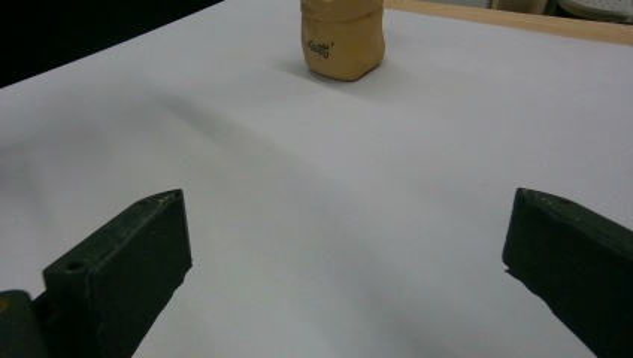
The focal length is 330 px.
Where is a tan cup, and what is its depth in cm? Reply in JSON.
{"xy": [342, 39], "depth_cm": 28.9}
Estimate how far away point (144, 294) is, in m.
0.07
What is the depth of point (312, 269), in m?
0.18
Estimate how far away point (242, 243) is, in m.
0.20
